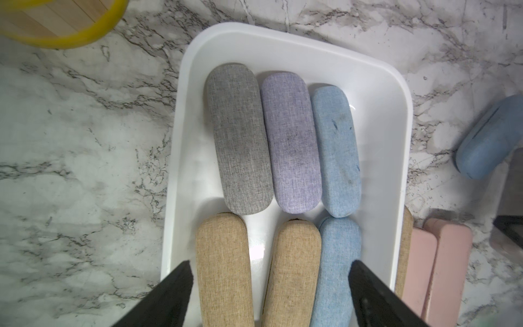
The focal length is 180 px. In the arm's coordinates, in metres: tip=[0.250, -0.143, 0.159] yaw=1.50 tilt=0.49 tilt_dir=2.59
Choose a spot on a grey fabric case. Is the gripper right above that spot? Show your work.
Grey fabric case: at (233, 90)
Going straight down, the gripper lands at: (242, 209)
Gap right in the image: about -0.009 m
Gap up in the image: about 0.122 m
Image right, in the arm's axes = (cos(yaw), sin(yaw)) = (cos(1.50), sin(1.50)) = (0.071, 0.997)
Image up, in the arm's axes = (-sin(yaw), cos(yaw)) = (-0.997, 0.071)
Move = gap right * image right + gap up * image up = -0.009 * (0.071, 0.997) + 0.122 * (-0.997, 0.071) = (-0.122, 0.000) m
New position = tip + move = (0.250, -0.143) + (-0.122, 0.000) = (0.128, -0.143) m
Distance to move = sqrt((-0.122)^2 + 0.000^2) = 0.122 m
Lined up (within 0.02 m)? 0.122 >= 0.02, so no
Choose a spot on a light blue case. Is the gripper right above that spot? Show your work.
Light blue case: at (331, 109)
Going straight down, the gripper lands at: (242, 209)
Gap right in the image: about 0.108 m
Gap up in the image: about 0.109 m
Image right, in the arm's axes = (cos(yaw), sin(yaw)) = (cos(1.50), sin(1.50)) = (0.071, 0.997)
Image up, in the arm's axes = (-sin(yaw), cos(yaw)) = (-0.997, 0.071)
Move = gap right * image right + gap up * image up = 0.108 * (0.071, 0.997) + 0.109 * (-0.997, 0.071) = (-0.101, 0.115) m
New position = tip + move = (0.250, -0.143) + (-0.101, 0.115) = (0.149, -0.028) m
Distance to move = sqrt((-0.101)^2 + 0.115^2) = 0.153 m
Lined up (within 0.02 m)? 0.153 >= 0.02, so no
